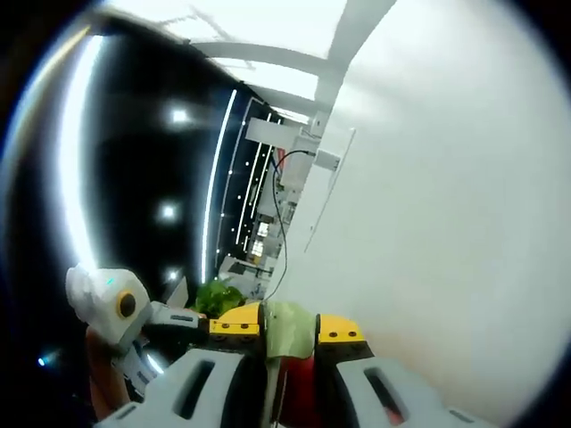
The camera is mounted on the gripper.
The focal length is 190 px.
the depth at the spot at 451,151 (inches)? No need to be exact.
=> approx. 3 in
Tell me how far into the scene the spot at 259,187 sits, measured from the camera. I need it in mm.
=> approx. 5805 mm
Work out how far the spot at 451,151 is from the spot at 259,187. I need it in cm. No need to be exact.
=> approx. 594 cm
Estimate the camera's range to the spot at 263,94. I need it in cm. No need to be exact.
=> approx. 420 cm
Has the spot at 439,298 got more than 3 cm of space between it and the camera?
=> yes
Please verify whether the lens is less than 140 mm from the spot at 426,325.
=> yes
